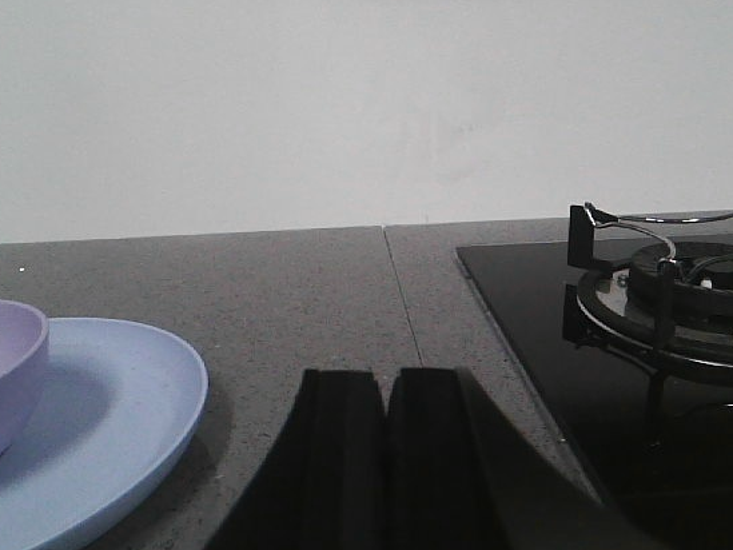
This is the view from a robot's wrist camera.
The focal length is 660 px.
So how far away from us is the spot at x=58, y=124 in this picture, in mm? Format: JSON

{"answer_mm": 649}

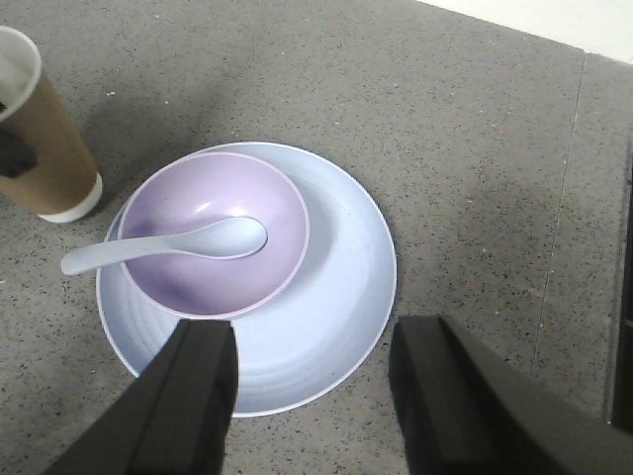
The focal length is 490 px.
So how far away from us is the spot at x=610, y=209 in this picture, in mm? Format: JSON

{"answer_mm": 450}

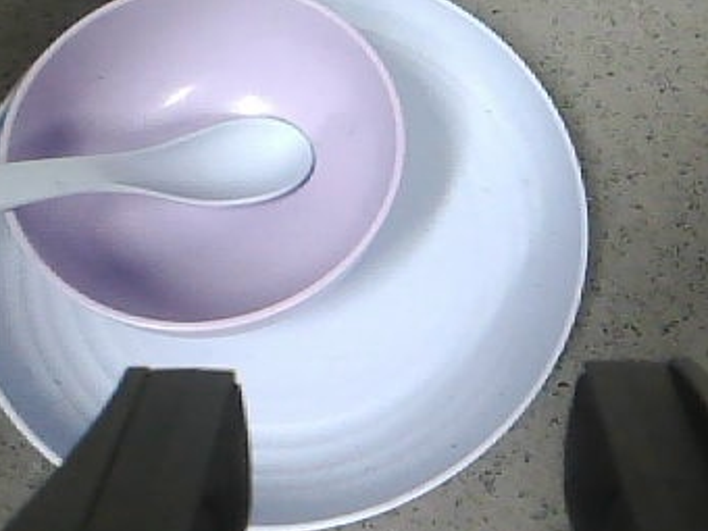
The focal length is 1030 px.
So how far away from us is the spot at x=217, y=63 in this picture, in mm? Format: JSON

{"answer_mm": 393}

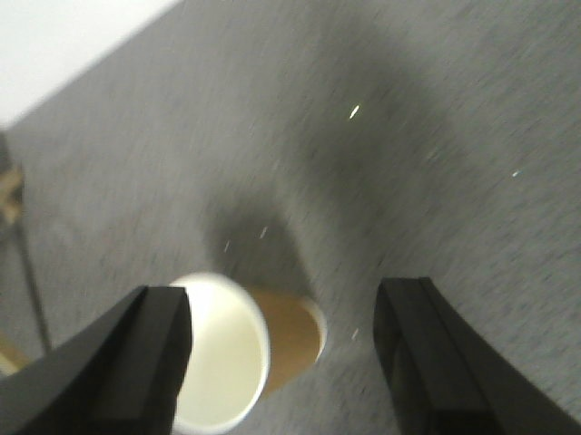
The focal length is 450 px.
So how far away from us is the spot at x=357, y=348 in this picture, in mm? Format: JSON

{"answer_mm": 353}

